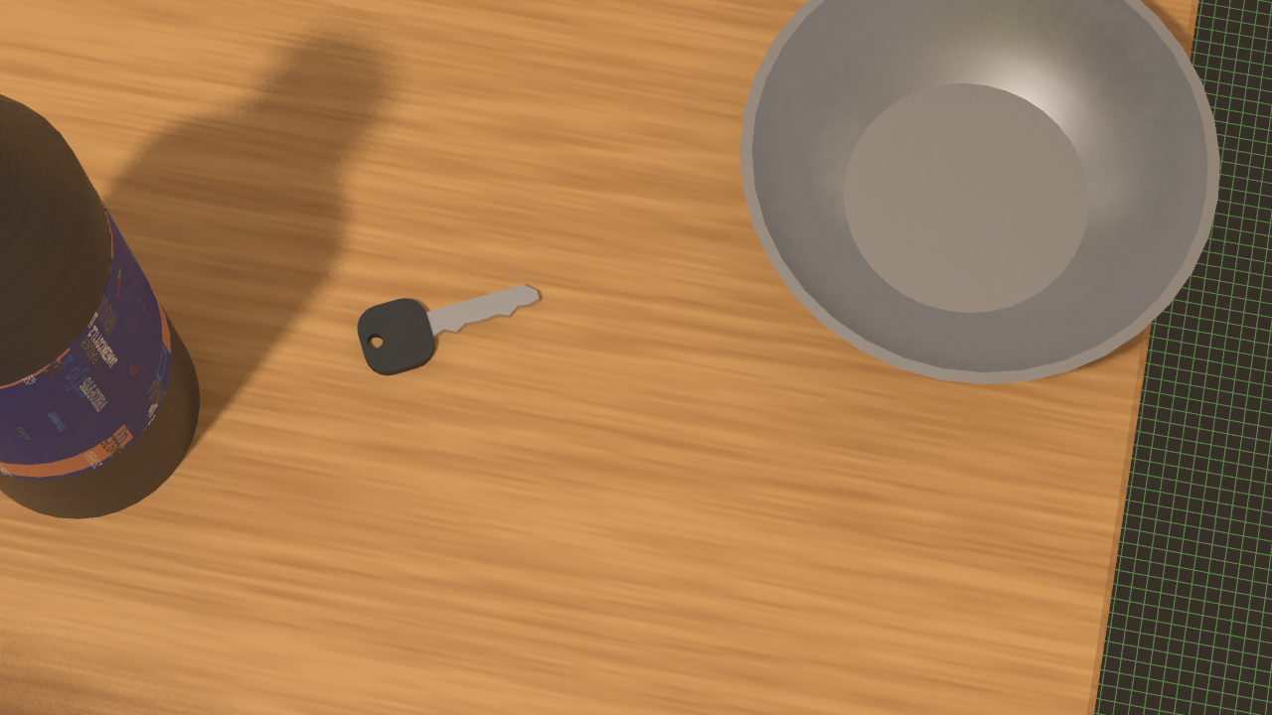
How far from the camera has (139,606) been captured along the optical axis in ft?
2.167

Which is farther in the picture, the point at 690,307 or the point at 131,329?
the point at 690,307

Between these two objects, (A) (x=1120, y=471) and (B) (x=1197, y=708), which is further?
(B) (x=1197, y=708)

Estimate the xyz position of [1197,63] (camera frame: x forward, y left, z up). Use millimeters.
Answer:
(1621, -347, 182)

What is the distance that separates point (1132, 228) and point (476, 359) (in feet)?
0.565

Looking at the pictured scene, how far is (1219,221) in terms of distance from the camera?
1590mm

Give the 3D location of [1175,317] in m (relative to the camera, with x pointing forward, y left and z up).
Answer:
(1.572, -0.323, 0.024)

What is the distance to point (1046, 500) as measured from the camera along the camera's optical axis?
66.7 centimetres

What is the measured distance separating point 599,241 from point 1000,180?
106 millimetres

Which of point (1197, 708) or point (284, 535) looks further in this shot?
point (1197, 708)

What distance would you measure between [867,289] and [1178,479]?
0.910 m

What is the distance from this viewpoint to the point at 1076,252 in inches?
26.85

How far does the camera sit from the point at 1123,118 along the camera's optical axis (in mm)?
682

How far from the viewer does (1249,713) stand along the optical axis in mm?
1502

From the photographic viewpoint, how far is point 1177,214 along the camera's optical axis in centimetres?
66.4

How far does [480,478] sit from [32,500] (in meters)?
0.112

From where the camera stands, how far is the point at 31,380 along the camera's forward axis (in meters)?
0.561

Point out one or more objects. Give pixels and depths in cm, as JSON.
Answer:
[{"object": "key", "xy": [421, 327], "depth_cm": 67.8}]
